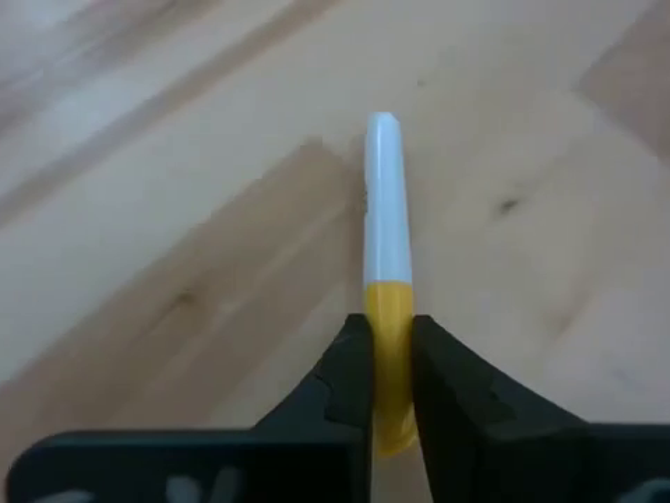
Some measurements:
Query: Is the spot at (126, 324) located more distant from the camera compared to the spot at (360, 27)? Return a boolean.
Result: False
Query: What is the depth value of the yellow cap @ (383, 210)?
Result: 115 millimeters
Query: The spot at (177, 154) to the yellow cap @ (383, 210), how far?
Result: 61 millimeters
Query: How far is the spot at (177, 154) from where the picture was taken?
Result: 130 millimeters
